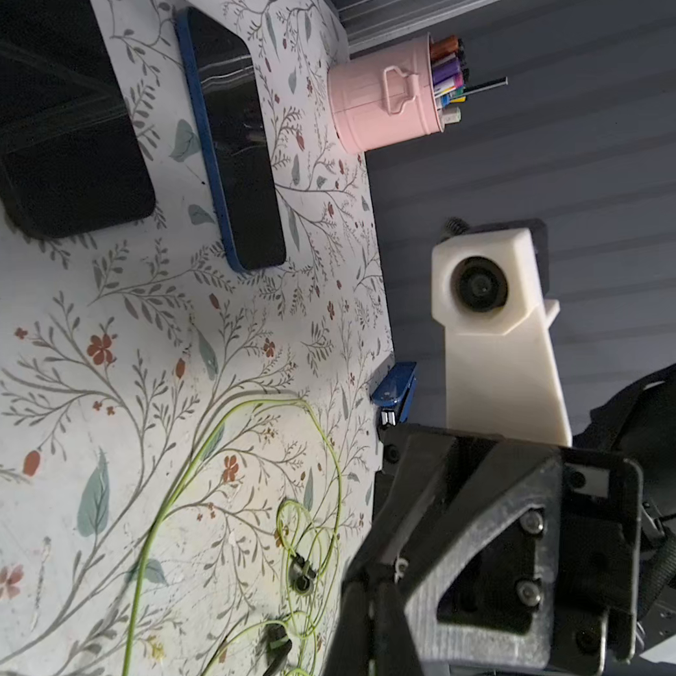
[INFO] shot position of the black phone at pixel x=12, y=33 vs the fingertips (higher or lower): higher
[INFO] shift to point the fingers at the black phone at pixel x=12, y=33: left: 0.133 m / up: 0.116 m
